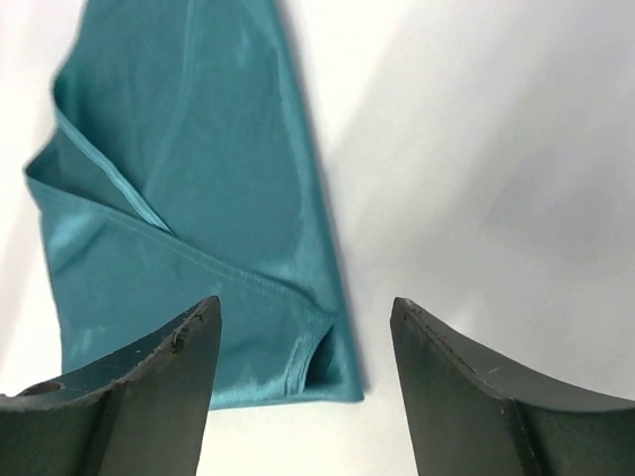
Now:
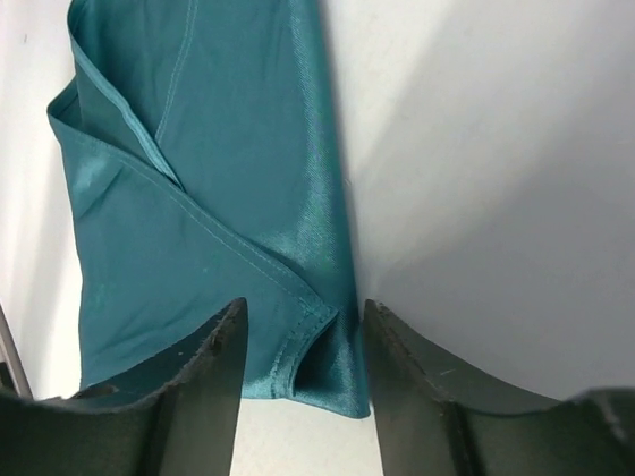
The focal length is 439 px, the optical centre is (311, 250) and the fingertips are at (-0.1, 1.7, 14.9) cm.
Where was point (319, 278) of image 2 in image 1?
[317, 293]
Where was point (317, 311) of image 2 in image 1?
[320, 319]
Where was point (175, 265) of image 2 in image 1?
[170, 303]
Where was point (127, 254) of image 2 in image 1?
[115, 300]
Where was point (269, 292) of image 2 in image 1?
[274, 310]
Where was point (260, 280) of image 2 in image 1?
[264, 301]
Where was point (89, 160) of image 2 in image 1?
[69, 216]
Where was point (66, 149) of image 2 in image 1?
[44, 207]
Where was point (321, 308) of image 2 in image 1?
[322, 316]
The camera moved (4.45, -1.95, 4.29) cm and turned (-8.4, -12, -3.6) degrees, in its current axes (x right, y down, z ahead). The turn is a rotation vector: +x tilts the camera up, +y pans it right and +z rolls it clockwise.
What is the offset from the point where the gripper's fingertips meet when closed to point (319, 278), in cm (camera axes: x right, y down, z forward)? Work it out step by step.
In image 1: (317, 293)
Lens distortion: small
Corrected for the turn = (317, 293) rotated by (8.4, 12, 3.6) degrees = (410, 232)
Parallax in x = 410 − 319 = 91 px
Pixels from centre = 410 − 311 = 99 px
Depth = (focal length × move right − pixels from centre × move ahead) ÷ parallax = (439 × 4.45 − 99 × 4.29) ÷ 91 = (1953.55 − 424.71) ÷ 91 = 1528.84 ÷ 91 = 16.8 cm
Right of the camera = (x − centre x) × depth ÷ focal length = (319 − 311) × 16.8 ÷ 439 = 0.3 cm
Down from the camera = (y − centre y) × depth ÷ focal length = (278 − 250) × 16.8 ÷ 439 = 1.1 cm
Offset = (right, down, depth) − fingertips = (0.3, 1.1, 16.8) − (-0.1, 1.7, 14.9) = (0.4, -0.6, 1.9) cm
Between the fingers? no
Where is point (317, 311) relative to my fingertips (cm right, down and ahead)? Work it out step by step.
In image 1: (320, 319)
Lens distortion: small
Corrected for the turn = (320, 319) rotated by (8.4, 12, 3.6) degrees = (411, 258)
Parallax in x = 411 − 317 = 94 px
Pixels from centre = 411 − 311 = 100 px
Depth = (focal length × move right − pixels from centre × move ahead) ÷ parallax = (439 × 4.45 − 100 × 4.29) ÷ 94 = (1953.55 − 429) ÷ 94 = 1524.55 ÷ 94 = 16.2 cm
Right of the camera = (x − centre x) × depth ÷ focal length = (317 − 311) × 16.2 ÷ 439 = 0.2 cm
Down from the camera = (y − centre y) × depth ÷ focal length = (311 − 250) × 16.2 ÷ 439 = 2.3 cm
Offset = (right, down, depth) − fingertips = (0.2, 2.3, 16.2) − (-0.1, 1.7, 14.9) = (0.3, 0.6, 1.3) cm
Between the fingers? maybe
